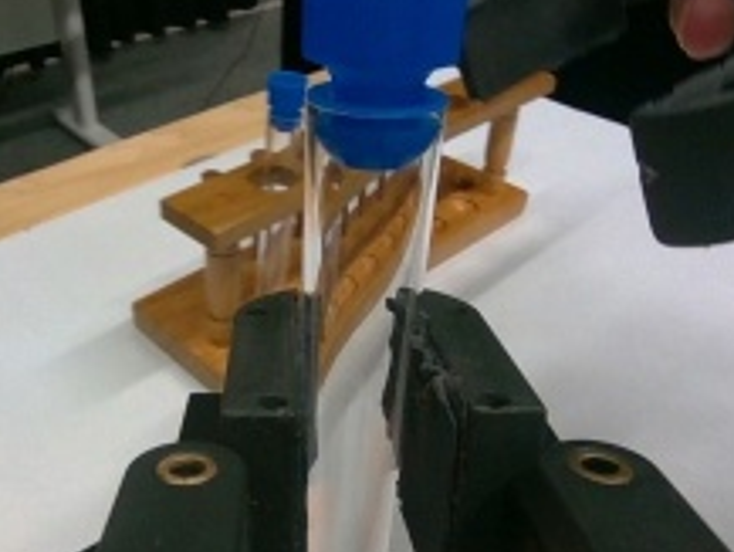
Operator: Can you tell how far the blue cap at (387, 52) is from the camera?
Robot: about 0.061 m
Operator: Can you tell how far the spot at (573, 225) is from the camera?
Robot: about 0.464 m
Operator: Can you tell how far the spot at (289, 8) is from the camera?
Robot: about 1.508 m
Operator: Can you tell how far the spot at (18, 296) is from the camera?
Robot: about 0.365 m
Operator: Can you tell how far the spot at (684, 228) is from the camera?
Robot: about 0.114 m
